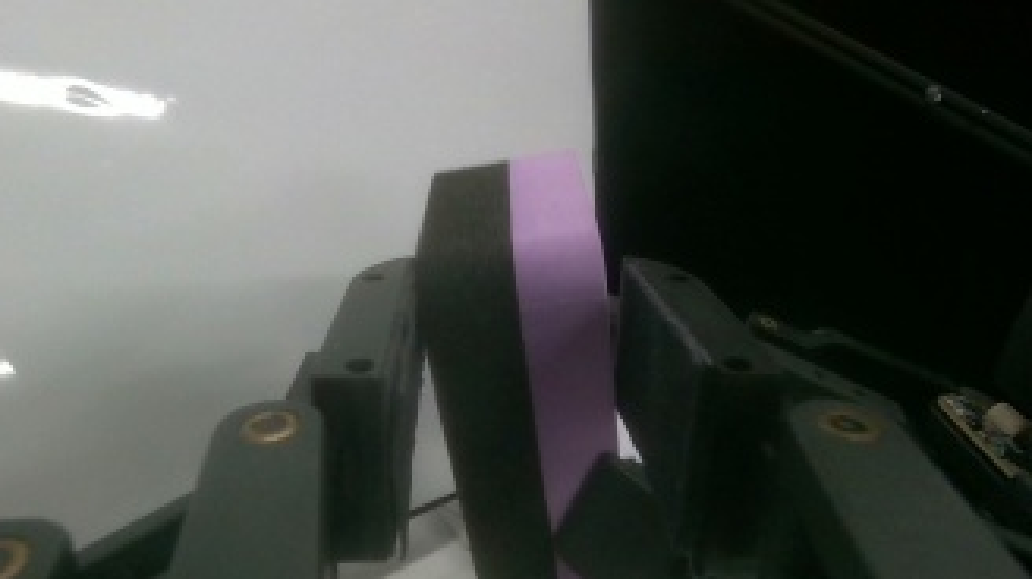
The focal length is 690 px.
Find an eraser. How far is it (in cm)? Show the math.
Pixel: (527, 369)
Endpoints: (441, 413), (611, 401)
Size in the image = sqrt((611 - 441)**2 + (413 - 401)**2) = 170 px
Real size ~ 2.9 cm
Depth = focal length * real size / size in the image = 690 * 2.9 / 170 = 11.8 cm
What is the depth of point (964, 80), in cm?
61.7
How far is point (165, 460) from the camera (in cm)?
16.8
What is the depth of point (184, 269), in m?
0.17
